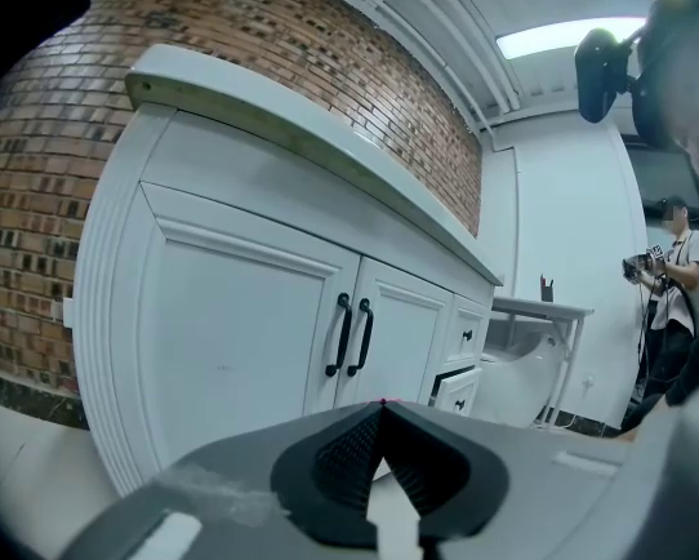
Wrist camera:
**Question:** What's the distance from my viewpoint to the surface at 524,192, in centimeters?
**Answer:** Looks like 132 cm.

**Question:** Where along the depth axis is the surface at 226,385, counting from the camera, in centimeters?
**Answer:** It's roughly 20 cm from the lens.

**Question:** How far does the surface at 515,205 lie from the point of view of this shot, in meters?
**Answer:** Looks like 1.38 m.

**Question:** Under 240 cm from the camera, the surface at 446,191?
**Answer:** yes

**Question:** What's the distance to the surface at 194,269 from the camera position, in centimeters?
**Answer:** The surface at 194,269 sits about 18 cm away.

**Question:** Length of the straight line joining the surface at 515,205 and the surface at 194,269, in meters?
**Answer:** Somewhere around 2.17 m.

